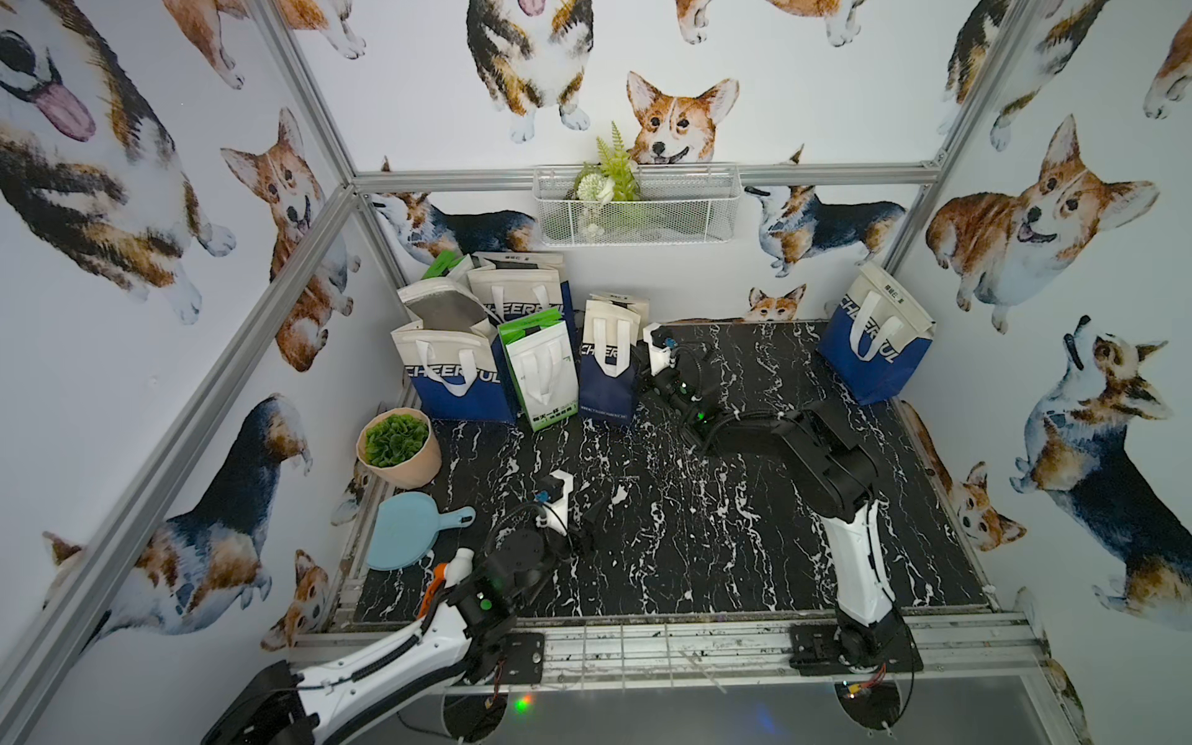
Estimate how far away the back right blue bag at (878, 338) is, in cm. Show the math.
Physical span: about 23.2 cm
Edges: (840, 300), (916, 375)
Span in pixels = sqrt((916 - 840)^2 + (375 - 300)^2) = 107 px
Focal length: about 460 px
Distance = focal length * physical span / span in pixels = 460 * 23.2 / 107 = 99.7 cm
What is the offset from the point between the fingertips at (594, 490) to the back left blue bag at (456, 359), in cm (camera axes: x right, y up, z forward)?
-26.8, 22.6, 8.6
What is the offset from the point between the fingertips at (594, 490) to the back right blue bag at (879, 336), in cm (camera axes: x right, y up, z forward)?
58.7, 27.6, 18.0
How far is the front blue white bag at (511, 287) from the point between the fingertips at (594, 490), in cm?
46.9
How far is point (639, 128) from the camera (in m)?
0.891
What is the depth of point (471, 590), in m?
0.635
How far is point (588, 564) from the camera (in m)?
0.849
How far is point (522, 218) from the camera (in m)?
1.028
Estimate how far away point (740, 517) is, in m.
0.906
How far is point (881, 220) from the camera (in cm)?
105.8
